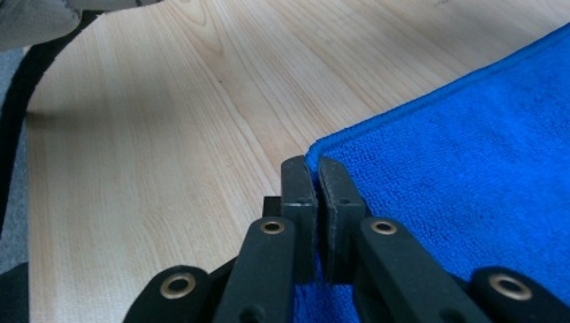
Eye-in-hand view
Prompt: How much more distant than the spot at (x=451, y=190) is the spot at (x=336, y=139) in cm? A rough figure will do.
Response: ~2cm

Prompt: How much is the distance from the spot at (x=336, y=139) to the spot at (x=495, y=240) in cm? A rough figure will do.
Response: ~8cm

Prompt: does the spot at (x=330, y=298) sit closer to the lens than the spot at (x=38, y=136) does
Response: yes

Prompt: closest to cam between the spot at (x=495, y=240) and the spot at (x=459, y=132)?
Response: the spot at (x=495, y=240)

